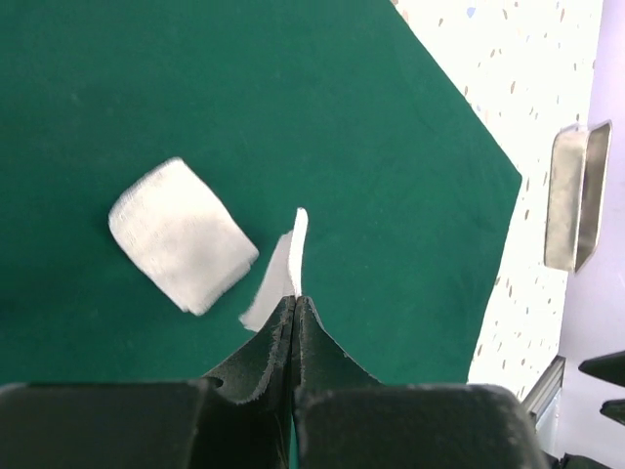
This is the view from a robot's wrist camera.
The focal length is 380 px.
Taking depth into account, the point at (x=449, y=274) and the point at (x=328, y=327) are 177 millimeters apart.
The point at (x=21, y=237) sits 144 millimeters from the camera.
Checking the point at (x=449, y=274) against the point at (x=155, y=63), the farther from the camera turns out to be the point at (x=449, y=274).
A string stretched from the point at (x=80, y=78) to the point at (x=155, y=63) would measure 32 millimeters.
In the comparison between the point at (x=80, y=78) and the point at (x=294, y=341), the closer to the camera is the point at (x=294, y=341).
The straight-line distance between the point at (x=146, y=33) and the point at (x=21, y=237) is 98 millimeters.
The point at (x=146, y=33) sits 163 millimeters from the camera.
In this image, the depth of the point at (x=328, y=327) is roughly 276 millimeters.
